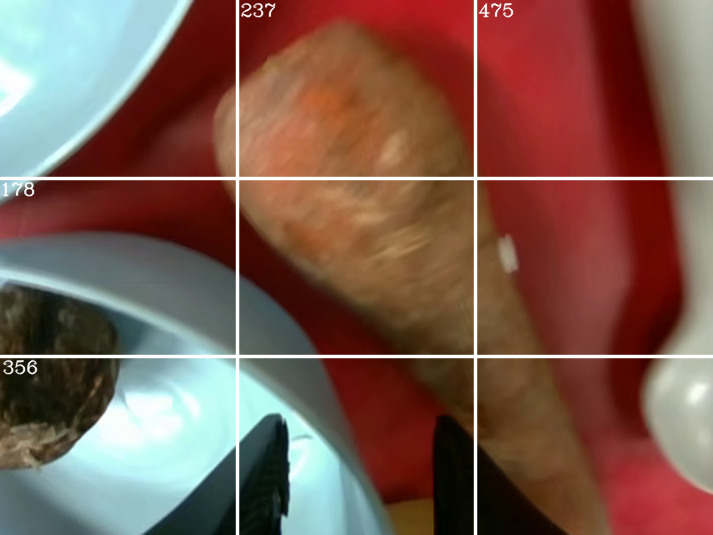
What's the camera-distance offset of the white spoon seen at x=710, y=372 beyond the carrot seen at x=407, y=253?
47 mm.
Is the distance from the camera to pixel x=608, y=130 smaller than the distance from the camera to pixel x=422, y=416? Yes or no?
Yes.
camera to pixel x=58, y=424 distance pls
86 mm.
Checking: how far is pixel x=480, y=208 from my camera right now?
74 mm.
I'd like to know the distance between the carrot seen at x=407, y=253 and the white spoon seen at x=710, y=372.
96 mm.
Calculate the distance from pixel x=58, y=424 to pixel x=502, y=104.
103 mm.
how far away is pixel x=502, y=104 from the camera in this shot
96 mm.
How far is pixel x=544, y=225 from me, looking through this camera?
106 mm.
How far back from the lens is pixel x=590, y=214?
106 mm.
